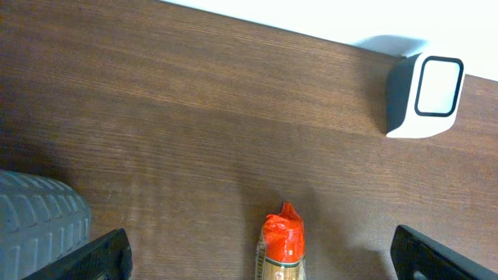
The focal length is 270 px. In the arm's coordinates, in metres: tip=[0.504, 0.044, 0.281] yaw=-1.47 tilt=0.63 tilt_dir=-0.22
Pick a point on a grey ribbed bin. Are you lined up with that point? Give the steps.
Grey ribbed bin: at (44, 210)
Where the gripper would land if lowered vertically: (216, 198)
Gap right in the image ≈ -0.156 m
Gap up in the image ≈ -0.003 m
Image right, in the arm's axes = (cos(yaw), sin(yaw)) = (cos(-1.47), sin(-1.47)) = (0.101, -0.995)
Image up, in the arm's axes = (-sin(yaw), cos(yaw)) = (0.995, 0.101)
Move = gap right * image right + gap up * image up = -0.156 * (0.101, -0.995) + (-0.003) * (0.995, 0.101) = (-0.019, 0.155) m
Target = tip + move = (0.504, 0.044) + (-0.019, 0.155) = (0.485, 0.199) m
Length of the move = sqrt((-0.019)^2 + 0.155^2) = 0.156 m
Lined up (within 0.02 m)? 0.156 >= 0.02, so no
